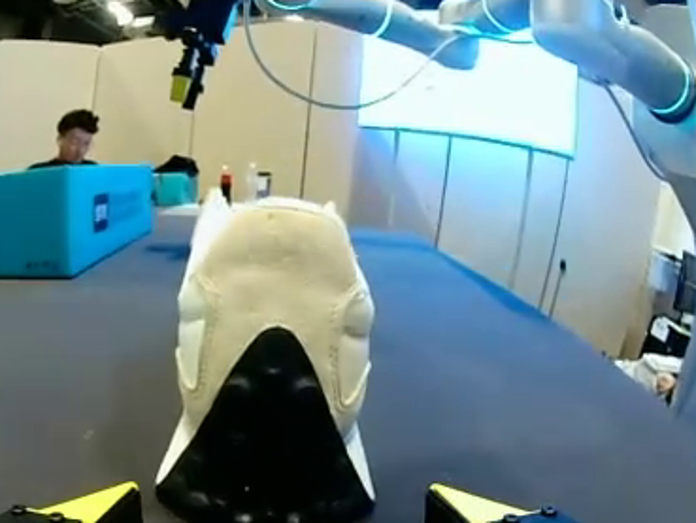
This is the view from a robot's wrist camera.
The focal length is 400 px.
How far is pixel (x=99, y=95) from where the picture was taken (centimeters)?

232.6 cm

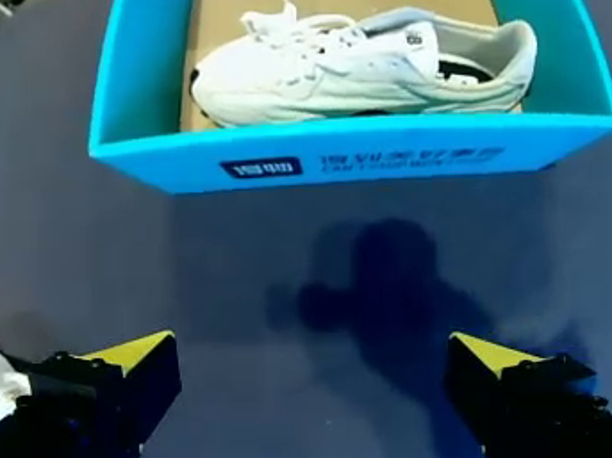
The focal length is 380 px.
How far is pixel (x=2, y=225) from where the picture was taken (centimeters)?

37.0 cm

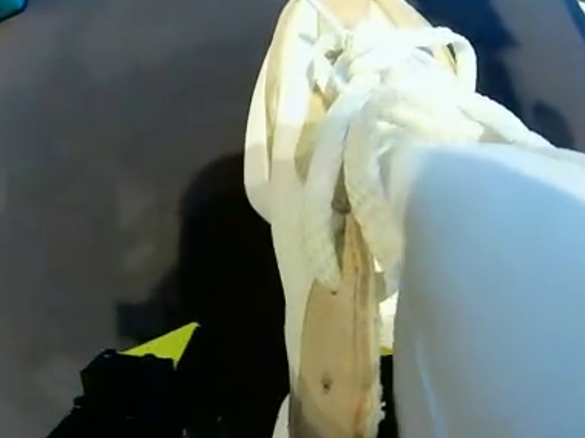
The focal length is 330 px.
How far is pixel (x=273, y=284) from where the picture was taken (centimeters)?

15.6 cm

